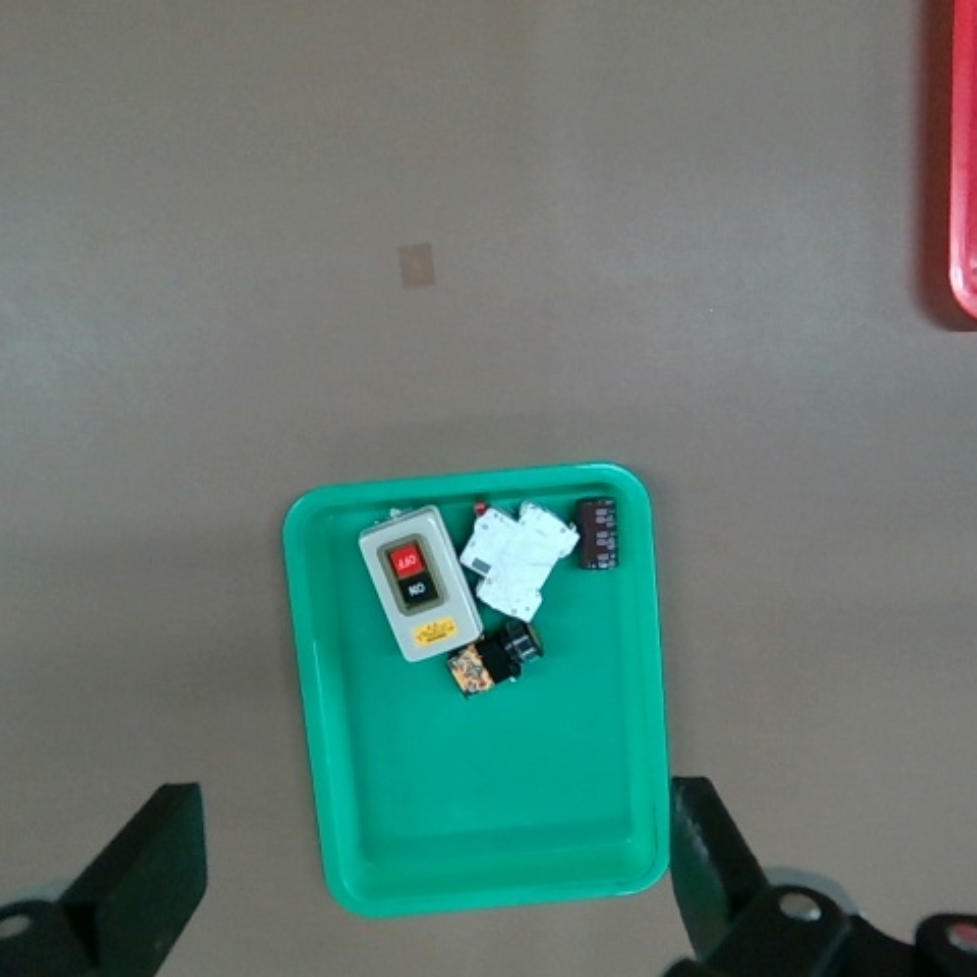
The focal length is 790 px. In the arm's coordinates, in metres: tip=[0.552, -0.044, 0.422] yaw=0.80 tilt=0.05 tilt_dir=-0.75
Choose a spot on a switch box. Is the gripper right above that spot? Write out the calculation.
Switch box: pixel (414, 581)
Spot straight below the gripper: (476, 505)
Offset right in the picture ≈ -0.044 m
Offset up in the picture ≈ -0.048 m
Picture right, in the arm's axes = (cos(yaw), sin(yaw)) = (cos(0.80), sin(0.80)) = (0.697, 0.717)
Picture up, in the arm's axes = (-sin(yaw), cos(yaw)) = (-0.717, 0.697)
Move = offset right * picture right + offset up * picture up = -0.044 * (0.697, 0.717) + (-0.048) * (-0.717, 0.697) = (0.004, -0.065) m
Target = tip + move = (0.552, -0.044) + (0.004, -0.065) = (0.556, -0.109) m
Distance to move = sqrt(0.004^2 + (-0.065)^2) = 0.065 m
Lined up (within 0.02 m)? 0.065 >= 0.02, so no
